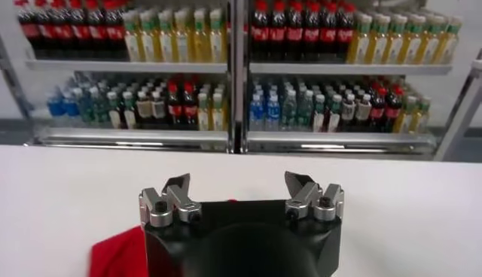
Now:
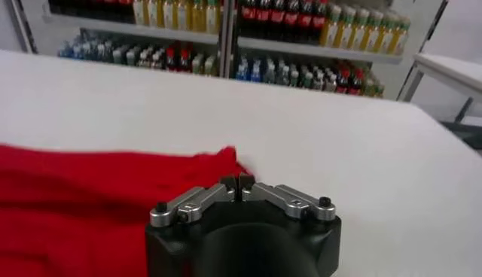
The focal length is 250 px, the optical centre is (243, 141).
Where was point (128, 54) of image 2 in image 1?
[125, 94]
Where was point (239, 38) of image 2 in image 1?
[251, 64]
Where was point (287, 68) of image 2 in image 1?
[310, 93]
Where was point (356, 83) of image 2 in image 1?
[395, 101]
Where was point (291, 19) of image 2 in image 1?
[312, 36]
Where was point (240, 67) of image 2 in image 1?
[255, 96]
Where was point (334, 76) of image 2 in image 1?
[368, 96]
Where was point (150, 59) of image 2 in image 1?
[150, 97]
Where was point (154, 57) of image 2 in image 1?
[155, 95]
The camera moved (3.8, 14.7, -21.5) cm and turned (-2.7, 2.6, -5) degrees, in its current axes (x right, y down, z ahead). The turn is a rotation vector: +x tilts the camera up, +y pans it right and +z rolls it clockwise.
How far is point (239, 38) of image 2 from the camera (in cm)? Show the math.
Same point in image 1: (251, 64)
Lens distortion: small
Corrected for the turn = (251, 64) rotated by (2.7, -2.6, 5) degrees = (247, 52)
Shift in y = 52 - 38 = 14 px
Pixels from centre = 52 - 141 = -89 px
Depth = (focal length * move down - pixels from centre * move ahead) / shift = (250 * 14.7 - (-89) * (-21.5)) / 14 = (3675 - 1913.5) / 14 = 1761.5 / 14 = 125.8 cm
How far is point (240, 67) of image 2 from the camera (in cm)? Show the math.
Same point in image 1: (255, 96)
Lens distortion: small
Corrected for the turn = (255, 96) rotated by (2.7, -2.6, 5) degrees = (248, 85)
Shift in y = 85 - 67 = 18 px
Pixels from centre = 85 - 141 = -56 px
Depth = (focal length * move down - pixels from centre * move ahead) / shift = (250 * 14.7 - (-56) * (-21.5)) / 18 = (3675 - 1204) / 18 = 2471 / 18 = 137.3 cm
